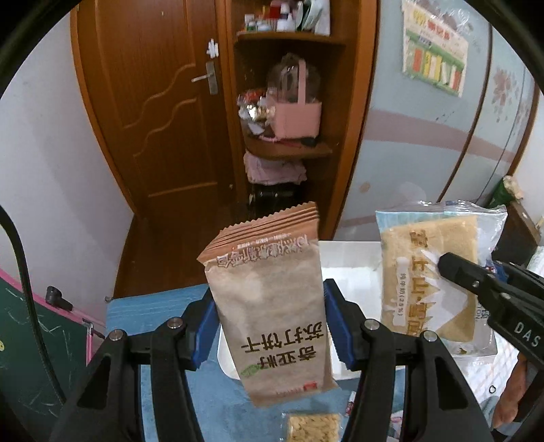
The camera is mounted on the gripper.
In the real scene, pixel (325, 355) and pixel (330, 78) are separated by 74.9 cm, point to point.
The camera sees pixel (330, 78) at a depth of 54.8 cm.
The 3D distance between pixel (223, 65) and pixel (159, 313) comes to 111.7 cm.
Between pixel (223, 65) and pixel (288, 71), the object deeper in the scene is pixel (223, 65).
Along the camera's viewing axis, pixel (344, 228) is 100.2 cm out.
